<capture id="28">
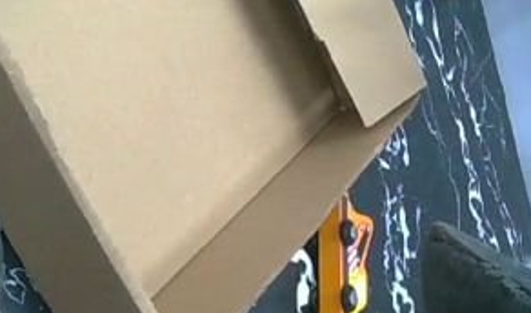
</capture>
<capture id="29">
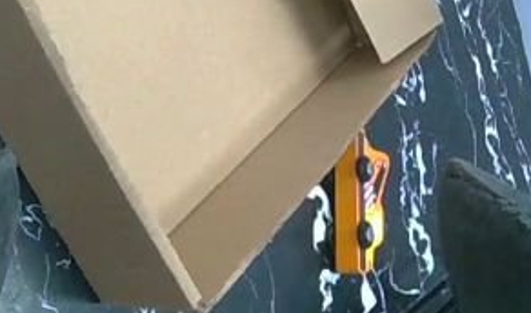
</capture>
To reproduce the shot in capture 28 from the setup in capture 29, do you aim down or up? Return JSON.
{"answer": "up"}

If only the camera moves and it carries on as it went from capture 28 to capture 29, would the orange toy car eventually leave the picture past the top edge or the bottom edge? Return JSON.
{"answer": "the top edge"}

